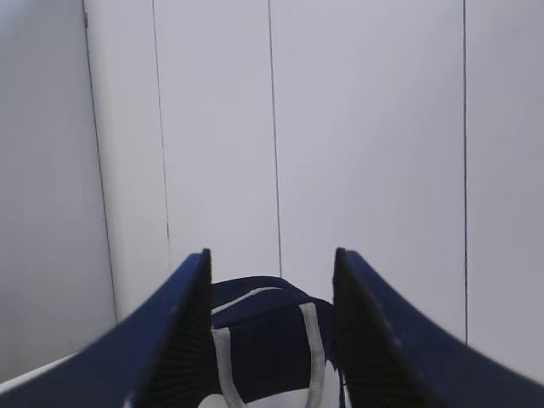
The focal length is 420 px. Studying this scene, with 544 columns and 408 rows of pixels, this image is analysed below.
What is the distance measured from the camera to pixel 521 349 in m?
0.677

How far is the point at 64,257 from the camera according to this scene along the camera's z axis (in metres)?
1.304

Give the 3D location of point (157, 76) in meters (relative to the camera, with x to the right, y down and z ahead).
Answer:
(-0.315, -0.303, 1.137)

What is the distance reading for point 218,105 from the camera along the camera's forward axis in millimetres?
1012

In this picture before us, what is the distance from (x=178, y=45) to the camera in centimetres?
106.5

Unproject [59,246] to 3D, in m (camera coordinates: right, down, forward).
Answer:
(-0.657, 0.177, 1.288)

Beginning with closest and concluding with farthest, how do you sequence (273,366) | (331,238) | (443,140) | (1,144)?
(273,366) < (443,140) < (331,238) < (1,144)

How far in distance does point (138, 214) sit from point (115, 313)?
421mm

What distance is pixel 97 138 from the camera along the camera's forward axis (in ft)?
4.491

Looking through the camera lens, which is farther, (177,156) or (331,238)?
(177,156)

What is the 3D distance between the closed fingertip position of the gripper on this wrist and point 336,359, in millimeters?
452

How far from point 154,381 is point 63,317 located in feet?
4.747

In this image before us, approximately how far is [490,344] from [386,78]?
48.7 centimetres

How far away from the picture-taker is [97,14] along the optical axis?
125.9 cm

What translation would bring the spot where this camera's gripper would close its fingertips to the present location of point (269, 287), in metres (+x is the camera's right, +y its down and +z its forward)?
(-0.005, 0.102, 0.415)

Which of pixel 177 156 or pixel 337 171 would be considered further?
pixel 177 156

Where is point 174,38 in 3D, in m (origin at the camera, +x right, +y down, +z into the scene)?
(-0.252, -0.382, 1.071)

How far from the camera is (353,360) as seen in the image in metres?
0.098

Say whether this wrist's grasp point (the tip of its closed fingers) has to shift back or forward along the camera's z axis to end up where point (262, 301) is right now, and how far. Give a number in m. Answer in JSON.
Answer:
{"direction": "forward", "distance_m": 0.376}

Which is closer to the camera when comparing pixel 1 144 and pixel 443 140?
pixel 443 140

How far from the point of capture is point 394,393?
0.068 m

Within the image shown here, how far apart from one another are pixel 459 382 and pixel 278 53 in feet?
2.882

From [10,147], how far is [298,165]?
0.820 m

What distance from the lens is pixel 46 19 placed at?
122.8cm

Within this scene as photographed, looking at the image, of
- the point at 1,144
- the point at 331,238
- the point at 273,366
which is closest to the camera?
the point at 273,366

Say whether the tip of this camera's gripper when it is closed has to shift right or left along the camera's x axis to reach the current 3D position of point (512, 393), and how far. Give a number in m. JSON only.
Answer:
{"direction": "right", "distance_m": 0.034}

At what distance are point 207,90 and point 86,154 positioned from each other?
0.563 metres
